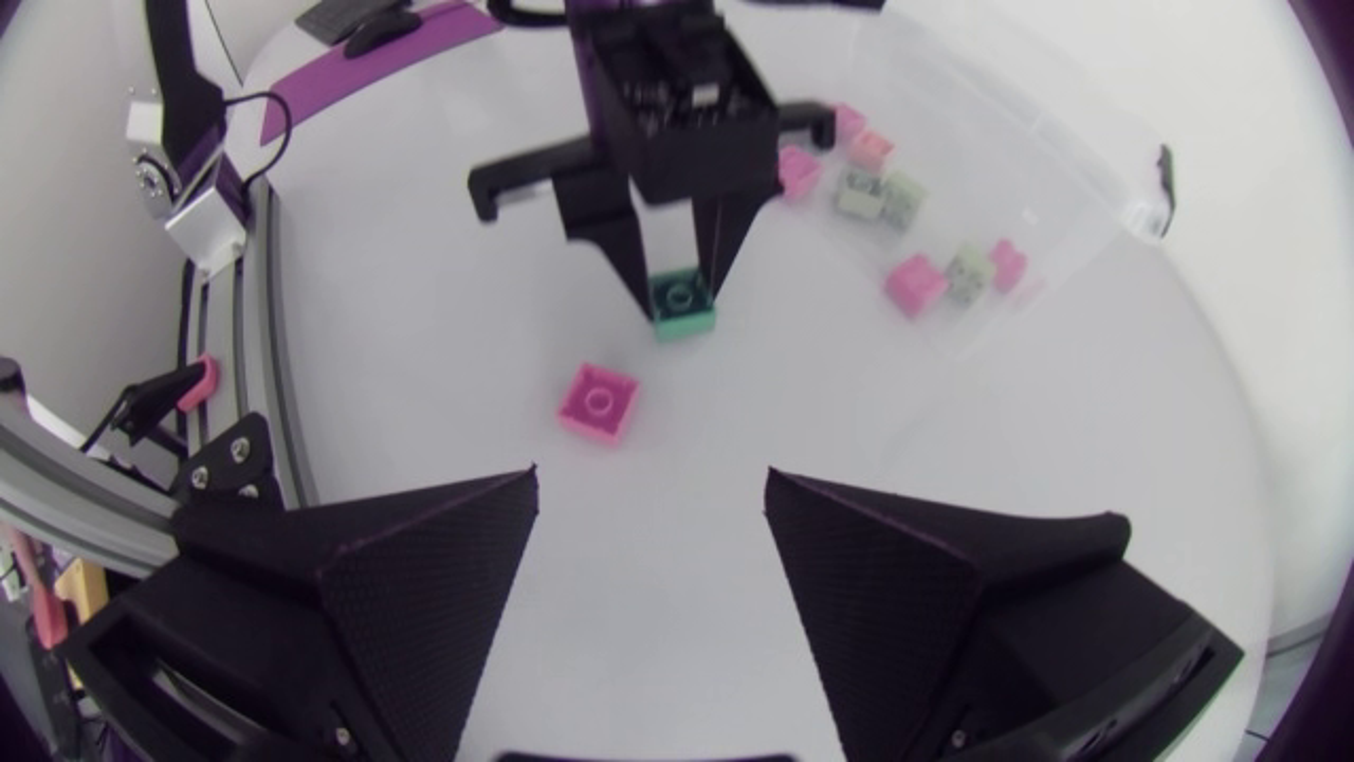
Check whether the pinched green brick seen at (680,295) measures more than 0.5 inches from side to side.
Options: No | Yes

Yes

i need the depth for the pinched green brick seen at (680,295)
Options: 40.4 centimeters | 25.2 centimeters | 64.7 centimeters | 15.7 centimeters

25.2 centimeters

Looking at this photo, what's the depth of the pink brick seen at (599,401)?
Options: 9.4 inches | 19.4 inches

9.4 inches

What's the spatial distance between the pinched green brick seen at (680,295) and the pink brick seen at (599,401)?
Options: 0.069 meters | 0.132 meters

0.069 meters

